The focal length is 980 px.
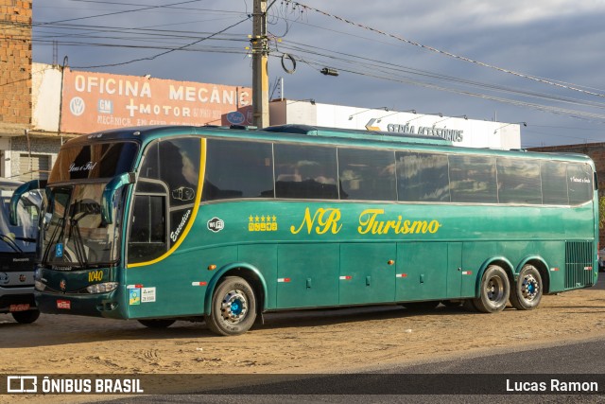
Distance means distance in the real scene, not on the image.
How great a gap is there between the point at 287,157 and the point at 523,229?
689 centimetres

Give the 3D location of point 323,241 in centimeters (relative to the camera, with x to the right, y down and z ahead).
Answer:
(39, 72, 1772)

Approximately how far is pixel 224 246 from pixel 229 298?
0.88 meters

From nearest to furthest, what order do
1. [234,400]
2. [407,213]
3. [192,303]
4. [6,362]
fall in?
1. [234,400]
2. [6,362]
3. [192,303]
4. [407,213]

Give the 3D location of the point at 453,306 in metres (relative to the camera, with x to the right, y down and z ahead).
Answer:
(3.57, 2.46, 23.14)

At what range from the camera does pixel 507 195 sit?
21.3 metres

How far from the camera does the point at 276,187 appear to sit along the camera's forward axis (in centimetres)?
1694

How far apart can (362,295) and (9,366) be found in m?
7.55

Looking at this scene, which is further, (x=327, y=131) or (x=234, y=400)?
(x=327, y=131)

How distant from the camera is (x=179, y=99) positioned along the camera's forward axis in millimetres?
37781

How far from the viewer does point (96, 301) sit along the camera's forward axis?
48.1ft

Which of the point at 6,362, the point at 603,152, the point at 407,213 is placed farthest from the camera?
the point at 603,152

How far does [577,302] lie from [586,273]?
1.33 metres

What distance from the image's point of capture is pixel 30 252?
725 inches

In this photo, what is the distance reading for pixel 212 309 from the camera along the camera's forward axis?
16.0 meters

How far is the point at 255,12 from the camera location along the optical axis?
24344 mm

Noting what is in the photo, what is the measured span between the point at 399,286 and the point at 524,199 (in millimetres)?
4264

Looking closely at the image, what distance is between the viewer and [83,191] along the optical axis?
1527 centimetres

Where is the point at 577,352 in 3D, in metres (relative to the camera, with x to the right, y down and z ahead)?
(3.87, 2.12, 13.76)

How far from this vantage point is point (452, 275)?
20.2 metres

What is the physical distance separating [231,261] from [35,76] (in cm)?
1994

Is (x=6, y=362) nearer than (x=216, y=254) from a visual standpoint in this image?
Yes

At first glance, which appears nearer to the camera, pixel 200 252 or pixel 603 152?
pixel 200 252
